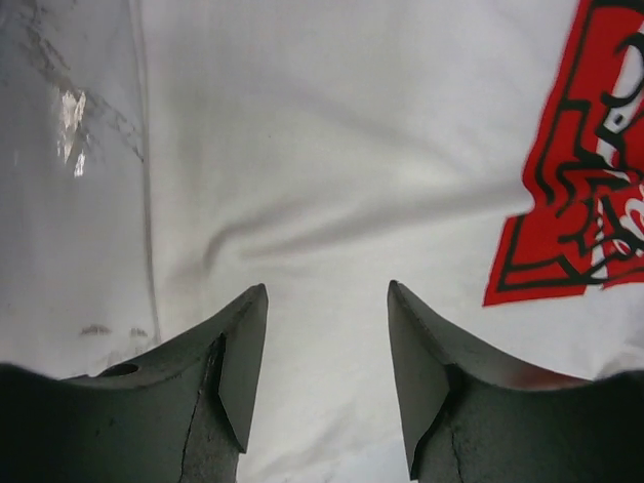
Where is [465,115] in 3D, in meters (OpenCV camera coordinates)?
(0.079, -0.070, 0.220)

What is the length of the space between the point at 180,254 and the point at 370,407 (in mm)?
187

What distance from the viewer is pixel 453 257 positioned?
26.2 centimetres

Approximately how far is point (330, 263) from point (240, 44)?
0.396 ft

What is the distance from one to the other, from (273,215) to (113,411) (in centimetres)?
16.4

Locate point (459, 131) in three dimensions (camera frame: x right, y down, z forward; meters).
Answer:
(0.077, -0.062, 0.223)

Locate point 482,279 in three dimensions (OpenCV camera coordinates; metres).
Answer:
(0.113, 0.027, 0.280)

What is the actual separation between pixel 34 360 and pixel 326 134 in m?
0.182

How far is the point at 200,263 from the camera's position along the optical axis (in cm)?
20.6

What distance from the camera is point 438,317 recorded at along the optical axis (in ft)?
0.356

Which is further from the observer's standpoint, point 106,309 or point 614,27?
point 614,27

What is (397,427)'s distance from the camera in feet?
1.054

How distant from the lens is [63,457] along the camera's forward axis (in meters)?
0.043

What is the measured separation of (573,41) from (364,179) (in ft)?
0.474

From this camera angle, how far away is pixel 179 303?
0.211m

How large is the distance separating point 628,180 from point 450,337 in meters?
0.283

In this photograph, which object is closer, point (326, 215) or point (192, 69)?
point (192, 69)

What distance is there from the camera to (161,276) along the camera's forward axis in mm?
202

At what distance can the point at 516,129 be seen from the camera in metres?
0.236

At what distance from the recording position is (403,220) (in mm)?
237

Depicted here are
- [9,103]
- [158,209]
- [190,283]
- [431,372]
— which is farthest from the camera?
[190,283]

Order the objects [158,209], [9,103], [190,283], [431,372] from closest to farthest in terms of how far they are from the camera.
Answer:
[431,372], [9,103], [158,209], [190,283]

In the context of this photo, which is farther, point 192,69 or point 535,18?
point 535,18
